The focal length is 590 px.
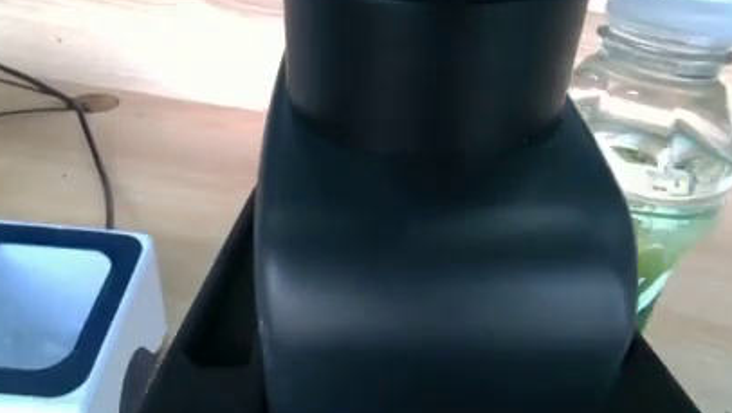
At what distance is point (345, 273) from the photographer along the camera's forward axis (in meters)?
0.058

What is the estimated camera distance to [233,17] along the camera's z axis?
55.3 centimetres

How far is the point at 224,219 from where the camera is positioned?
438 millimetres

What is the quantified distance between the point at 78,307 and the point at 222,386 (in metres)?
0.208

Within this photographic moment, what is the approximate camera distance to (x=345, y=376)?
61 mm

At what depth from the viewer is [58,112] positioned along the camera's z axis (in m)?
0.553

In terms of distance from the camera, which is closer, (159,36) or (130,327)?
(130,327)

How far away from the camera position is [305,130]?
6.9 centimetres

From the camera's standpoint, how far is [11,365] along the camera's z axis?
0.225 meters

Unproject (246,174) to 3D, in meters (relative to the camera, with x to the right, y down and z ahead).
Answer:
(-0.101, -0.027, 0.499)

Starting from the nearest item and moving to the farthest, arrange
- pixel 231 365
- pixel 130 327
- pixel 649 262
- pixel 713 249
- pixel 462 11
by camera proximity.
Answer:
pixel 462 11, pixel 231 365, pixel 649 262, pixel 130 327, pixel 713 249

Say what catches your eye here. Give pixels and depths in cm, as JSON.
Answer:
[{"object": "bottle", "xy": [669, 141], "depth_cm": 18.3}]

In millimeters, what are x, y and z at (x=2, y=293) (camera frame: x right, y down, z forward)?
(-159, 38, 253)

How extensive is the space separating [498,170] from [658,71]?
0.148 meters

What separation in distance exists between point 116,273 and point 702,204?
23.5 cm

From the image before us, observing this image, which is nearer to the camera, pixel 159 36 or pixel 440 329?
pixel 440 329

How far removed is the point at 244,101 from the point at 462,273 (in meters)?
0.566

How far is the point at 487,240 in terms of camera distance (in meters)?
0.059
